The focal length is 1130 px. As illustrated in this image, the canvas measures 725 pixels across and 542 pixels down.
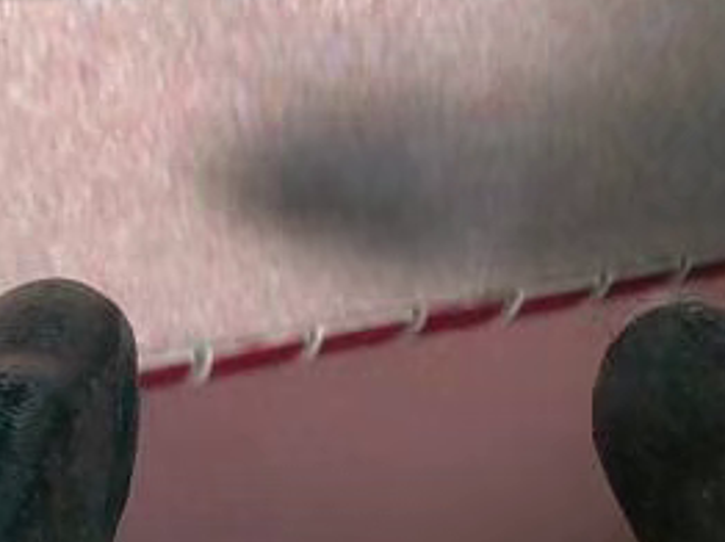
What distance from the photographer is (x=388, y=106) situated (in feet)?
0.49

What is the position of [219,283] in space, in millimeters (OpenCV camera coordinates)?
(-21, 2, 159)

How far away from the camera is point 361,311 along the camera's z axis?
7.16 inches

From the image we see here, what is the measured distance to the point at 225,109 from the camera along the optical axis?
0.14 m

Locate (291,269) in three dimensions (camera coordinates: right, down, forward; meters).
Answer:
(-0.011, 0.000, 0.164)

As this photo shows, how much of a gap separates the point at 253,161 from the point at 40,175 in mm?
28

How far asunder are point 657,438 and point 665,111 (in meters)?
0.10

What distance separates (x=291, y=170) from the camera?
152mm

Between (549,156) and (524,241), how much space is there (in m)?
0.02

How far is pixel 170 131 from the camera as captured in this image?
0.14 meters

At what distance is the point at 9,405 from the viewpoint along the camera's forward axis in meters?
0.07

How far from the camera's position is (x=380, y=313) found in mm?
186

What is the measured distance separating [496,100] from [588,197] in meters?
0.04

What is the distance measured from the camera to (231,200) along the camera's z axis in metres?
0.15

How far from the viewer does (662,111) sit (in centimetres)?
18.0

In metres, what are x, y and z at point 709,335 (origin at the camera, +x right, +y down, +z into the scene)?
(0.027, 0.005, 0.091)
